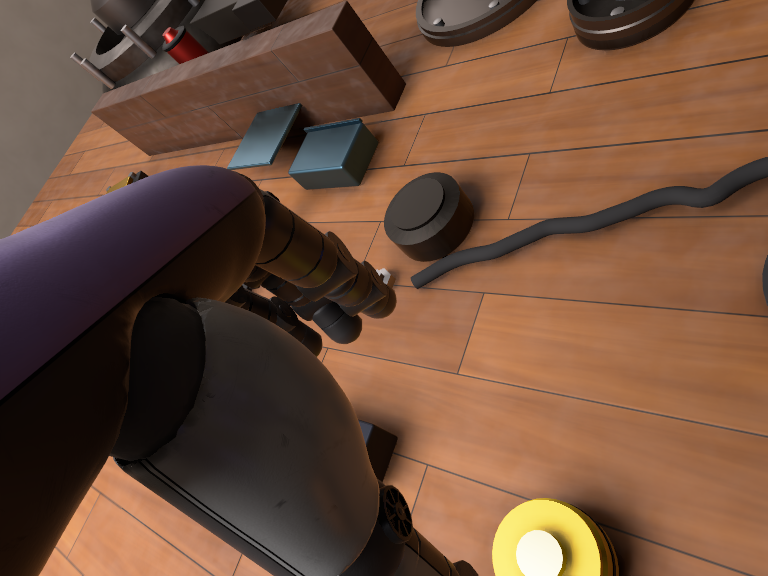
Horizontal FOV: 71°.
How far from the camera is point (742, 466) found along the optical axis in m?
0.410

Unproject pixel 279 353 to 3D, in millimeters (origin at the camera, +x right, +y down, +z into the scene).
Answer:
(-26, 16, 135)

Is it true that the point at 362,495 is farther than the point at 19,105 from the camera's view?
No

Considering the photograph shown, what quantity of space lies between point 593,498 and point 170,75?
108.5cm

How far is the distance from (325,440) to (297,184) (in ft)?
2.829

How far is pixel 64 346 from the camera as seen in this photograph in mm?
99

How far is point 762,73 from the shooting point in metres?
0.557

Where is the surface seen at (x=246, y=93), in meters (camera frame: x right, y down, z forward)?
(-0.257, -0.364, 1.011)

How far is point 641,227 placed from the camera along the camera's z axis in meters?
0.550

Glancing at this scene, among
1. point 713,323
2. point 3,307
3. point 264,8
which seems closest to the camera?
point 3,307

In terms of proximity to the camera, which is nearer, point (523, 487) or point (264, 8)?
point (523, 487)

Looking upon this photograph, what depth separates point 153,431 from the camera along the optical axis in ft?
0.388

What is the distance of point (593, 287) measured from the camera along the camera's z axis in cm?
54.8

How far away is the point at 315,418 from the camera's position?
0.447ft

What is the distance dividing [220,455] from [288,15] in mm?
1460

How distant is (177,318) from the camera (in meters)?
0.125

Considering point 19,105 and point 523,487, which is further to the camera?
point 19,105

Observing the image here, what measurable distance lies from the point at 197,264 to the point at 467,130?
0.684 m

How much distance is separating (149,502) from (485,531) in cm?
51.7

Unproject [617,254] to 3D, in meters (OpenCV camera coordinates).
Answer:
(0.238, -0.034, 0.551)

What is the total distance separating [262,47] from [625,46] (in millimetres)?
559

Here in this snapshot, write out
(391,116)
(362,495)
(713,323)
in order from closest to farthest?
1. (362,495)
2. (713,323)
3. (391,116)

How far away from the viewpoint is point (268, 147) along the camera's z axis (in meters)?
0.961
